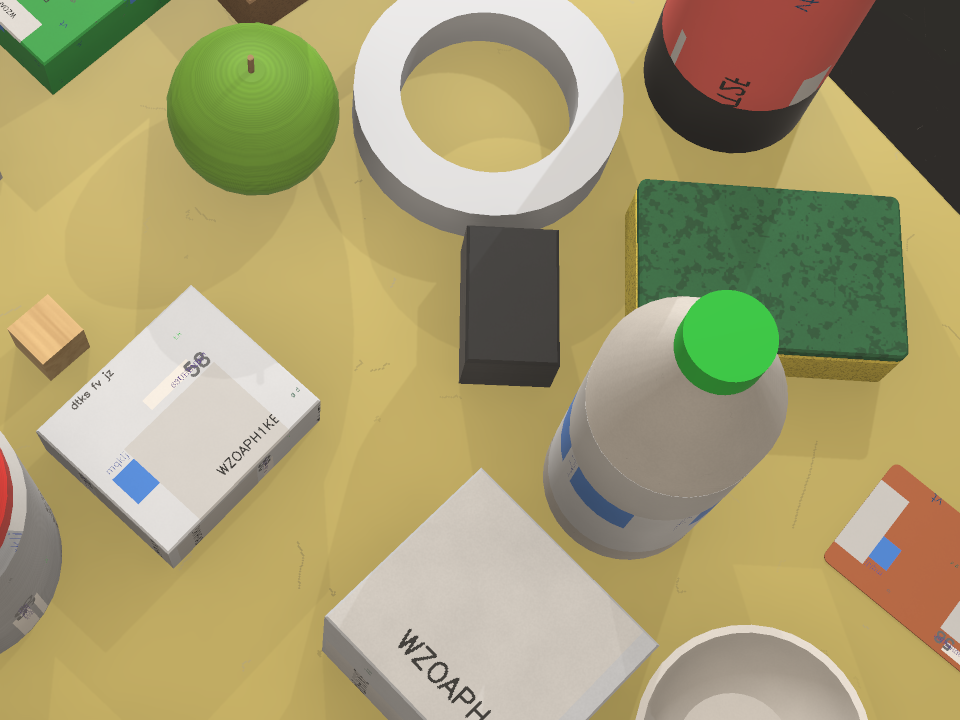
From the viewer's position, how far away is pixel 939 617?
0.644 metres

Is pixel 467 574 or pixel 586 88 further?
pixel 586 88

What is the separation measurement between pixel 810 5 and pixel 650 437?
0.184 meters

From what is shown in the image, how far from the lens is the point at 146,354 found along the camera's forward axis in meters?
0.617

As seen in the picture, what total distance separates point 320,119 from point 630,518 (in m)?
0.201

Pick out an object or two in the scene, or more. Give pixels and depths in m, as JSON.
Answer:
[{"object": "bottle", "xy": [666, 422], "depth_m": 0.512}]

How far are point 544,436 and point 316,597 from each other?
11.3 centimetres

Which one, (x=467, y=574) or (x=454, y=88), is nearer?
(x=467, y=574)

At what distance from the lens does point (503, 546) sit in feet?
1.823

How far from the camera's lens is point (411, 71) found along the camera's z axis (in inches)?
27.54

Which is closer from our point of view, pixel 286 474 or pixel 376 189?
pixel 286 474

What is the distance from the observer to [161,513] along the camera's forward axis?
0.598 m

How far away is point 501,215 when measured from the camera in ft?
2.154

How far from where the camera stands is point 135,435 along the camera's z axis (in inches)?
23.86

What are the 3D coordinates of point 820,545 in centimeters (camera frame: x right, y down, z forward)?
(13.9, 7.6, 65.0)

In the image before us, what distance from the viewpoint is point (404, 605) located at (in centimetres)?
54.5

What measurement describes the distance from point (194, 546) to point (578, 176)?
0.715ft

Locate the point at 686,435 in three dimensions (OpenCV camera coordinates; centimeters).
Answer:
(6.6, 2.4, 51.2)
